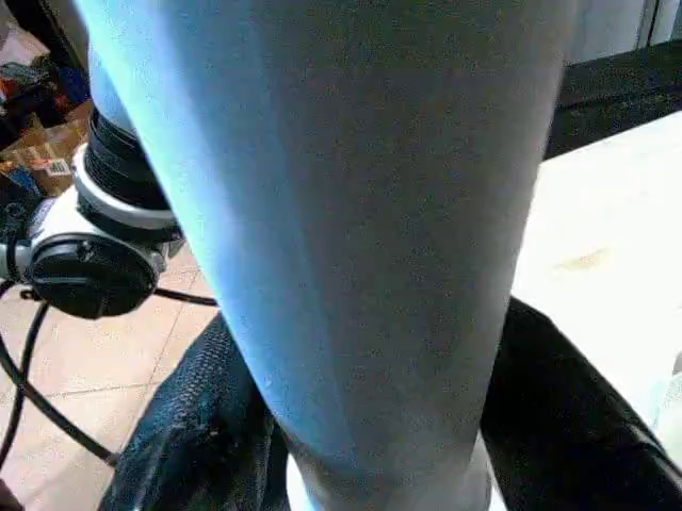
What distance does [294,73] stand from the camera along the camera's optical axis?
0.102 ft

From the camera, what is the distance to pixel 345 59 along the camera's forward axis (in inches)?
1.20

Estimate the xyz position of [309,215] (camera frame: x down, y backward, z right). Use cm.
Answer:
(-0.4, -3.9, -0.3)

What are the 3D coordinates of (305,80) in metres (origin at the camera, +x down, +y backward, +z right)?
(-0.013, -0.031, -0.003)

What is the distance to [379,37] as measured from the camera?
30mm

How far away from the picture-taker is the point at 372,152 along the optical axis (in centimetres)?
3.5

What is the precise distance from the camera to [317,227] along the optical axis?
3.9cm

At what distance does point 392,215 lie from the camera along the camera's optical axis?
0.038 m

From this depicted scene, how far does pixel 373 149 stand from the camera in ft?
0.113

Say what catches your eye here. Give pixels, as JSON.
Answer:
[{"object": "leg", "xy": [546, 398]}]

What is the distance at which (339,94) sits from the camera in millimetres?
32
